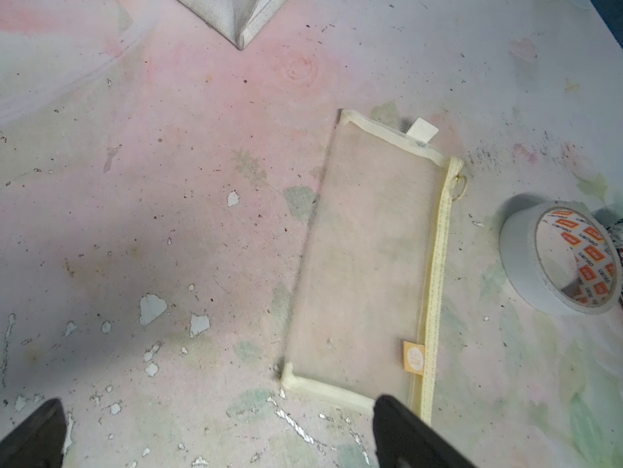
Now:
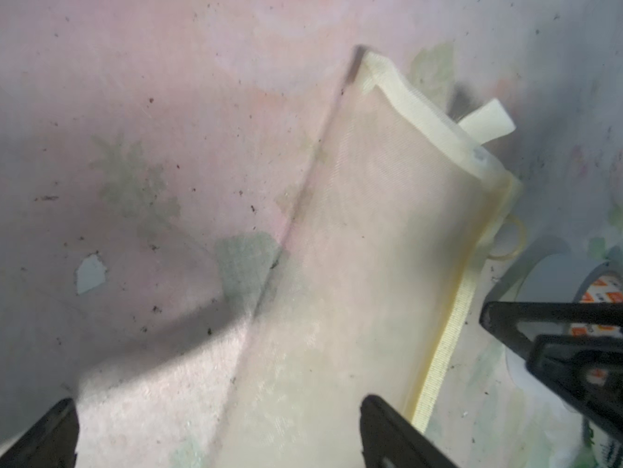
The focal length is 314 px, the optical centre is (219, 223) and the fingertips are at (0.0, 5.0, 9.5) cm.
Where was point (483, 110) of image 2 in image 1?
[415, 124]
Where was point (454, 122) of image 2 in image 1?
[404, 133]
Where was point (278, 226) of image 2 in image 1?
[313, 183]
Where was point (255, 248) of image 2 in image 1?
[303, 193]
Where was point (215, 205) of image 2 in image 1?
[281, 174]
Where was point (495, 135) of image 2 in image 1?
[430, 136]
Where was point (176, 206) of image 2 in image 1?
[264, 174]
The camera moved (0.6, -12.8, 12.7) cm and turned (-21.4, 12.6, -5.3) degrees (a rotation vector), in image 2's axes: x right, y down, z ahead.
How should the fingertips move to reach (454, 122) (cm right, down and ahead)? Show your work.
Match in image 1: (404, 133)
Lens distortion: small, but non-square pixels can throw off triangulation
Depth by eye ≈ 16.2 cm
Right of the camera ≈ 12.2 cm
Down from the camera ≈ -4.9 cm
From the fingertips = (right, down, depth) - fingertips = (12.2, -4.9, 16.2) - (0.0, 5.0, 9.5) = (12.2, -9.9, 6.7) cm
Between the fingers? no
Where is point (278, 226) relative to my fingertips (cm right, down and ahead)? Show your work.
Match in image 1: (313, 183)
Lens distortion: small
Corrected for the turn = (313, 183) rotated by (21.4, -12.6, 5.3) degrees = (257, 63)
Shift in y = 63 - 226 = -163 px
Pixels from centre = 63 - 223 = -160 px
Depth = (focal length · move down - pixels from centre · move ahead) / shift = (314 · (-12.8) - (-160) · 12.7) / (-163) = (-4019.2 - (-2032)) / (-163) = -1987.2 / (-163) = 12.2 cm
Right of the camera = (x - centre x) · depth / focal length = (278 - 219) · 12.2 / 314 = 2.3 cm
Down from the camera = (y - centre y) · depth / focal length = (226 - 223) · 12.2 / 314 = 0.1 cm
From the fingertips = (right, down, depth) - fingertips = (2.3, 0.1, 12.2) - (0.0, 5.0, 9.5) = (2.3, -4.9, 2.7) cm
Between the fingers? no
